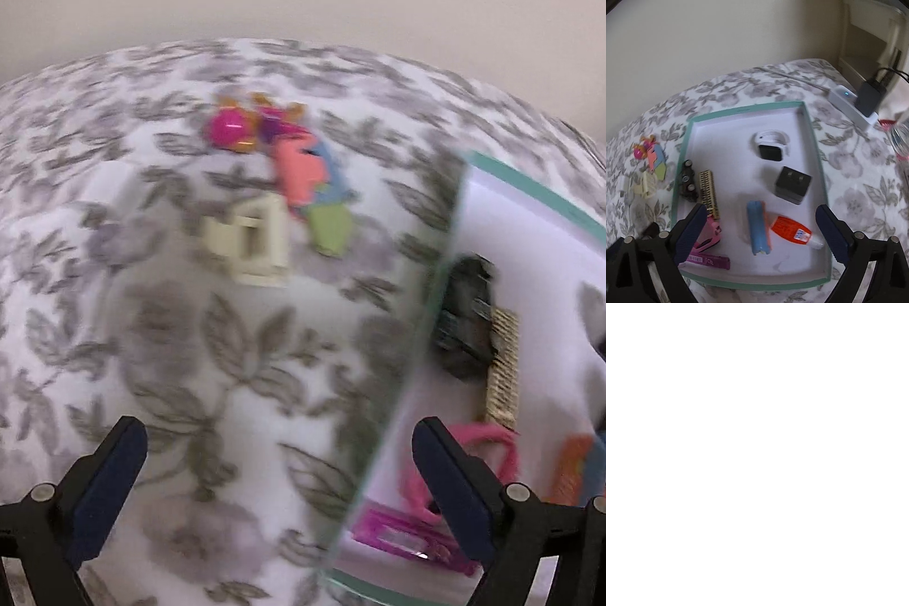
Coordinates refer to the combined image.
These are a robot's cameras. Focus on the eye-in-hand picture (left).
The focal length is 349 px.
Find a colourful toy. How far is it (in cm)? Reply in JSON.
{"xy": [285, 162], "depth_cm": 22.6}
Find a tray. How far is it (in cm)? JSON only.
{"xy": [562, 208], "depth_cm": 19.9}
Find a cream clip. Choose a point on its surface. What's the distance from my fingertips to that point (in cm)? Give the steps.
Where the fingertips would meet: pixel (276, 415), depth ≈ 13.1 cm
Cream clip: pixel (251, 245), depth ≈ 19.7 cm
Ahead = object depth - fingertip depth = 19.7 - 13.1 = 6.6 cm
Right of the fingertips ≈ -1.5 cm
Down from the fingertips ≈ -8.1 cm
Distance = √(ahead² + right² + down²) = √(6.6² + (-1.5)² + (-8.1)²) = 10.6 cm
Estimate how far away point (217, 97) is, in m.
0.293
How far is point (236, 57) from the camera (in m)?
0.323
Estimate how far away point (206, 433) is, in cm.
18.7
